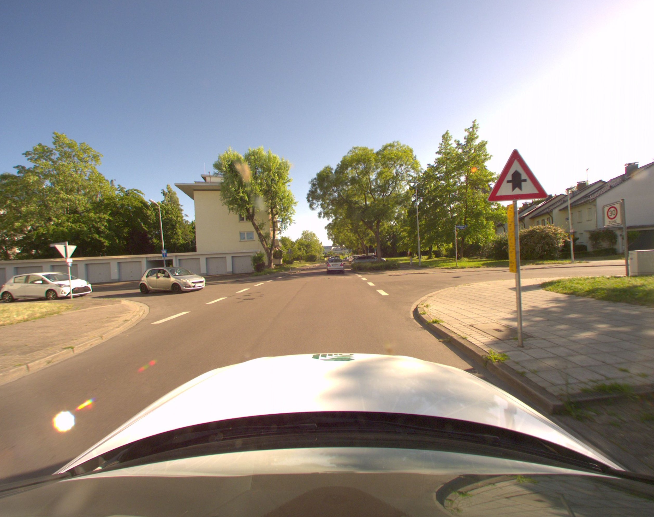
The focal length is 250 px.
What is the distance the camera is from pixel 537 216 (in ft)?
131

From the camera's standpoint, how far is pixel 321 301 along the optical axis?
878 centimetres

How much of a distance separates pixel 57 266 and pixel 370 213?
110ft

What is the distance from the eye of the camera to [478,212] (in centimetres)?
2708

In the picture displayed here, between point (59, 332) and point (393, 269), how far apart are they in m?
22.4

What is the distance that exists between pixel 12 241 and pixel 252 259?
37666mm

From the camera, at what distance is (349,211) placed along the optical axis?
2762 cm

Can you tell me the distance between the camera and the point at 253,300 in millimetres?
9942

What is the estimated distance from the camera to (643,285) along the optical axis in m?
6.77

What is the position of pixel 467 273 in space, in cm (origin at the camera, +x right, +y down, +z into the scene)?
(901, 96, 1609)

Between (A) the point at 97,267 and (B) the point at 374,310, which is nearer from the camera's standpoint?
(B) the point at 374,310

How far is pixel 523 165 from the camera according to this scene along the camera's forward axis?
12.0 ft

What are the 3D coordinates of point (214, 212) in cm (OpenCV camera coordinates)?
(-1598, -651, 3619)

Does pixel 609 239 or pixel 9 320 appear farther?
pixel 609 239

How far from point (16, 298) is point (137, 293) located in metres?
5.60

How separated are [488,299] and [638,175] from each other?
3569cm

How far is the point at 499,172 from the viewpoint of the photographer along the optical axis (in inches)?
147

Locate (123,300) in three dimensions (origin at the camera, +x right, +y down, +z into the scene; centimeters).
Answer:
(-951, 195, 1197)

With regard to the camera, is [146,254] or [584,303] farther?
[146,254]

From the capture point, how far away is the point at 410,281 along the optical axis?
13583 mm

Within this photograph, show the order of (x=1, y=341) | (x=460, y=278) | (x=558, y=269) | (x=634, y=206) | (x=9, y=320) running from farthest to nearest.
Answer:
(x=634, y=206), (x=558, y=269), (x=460, y=278), (x=9, y=320), (x=1, y=341)

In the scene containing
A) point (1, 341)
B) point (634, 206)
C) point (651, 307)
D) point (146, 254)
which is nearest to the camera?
point (651, 307)

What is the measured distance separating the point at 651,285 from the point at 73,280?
24.6 m
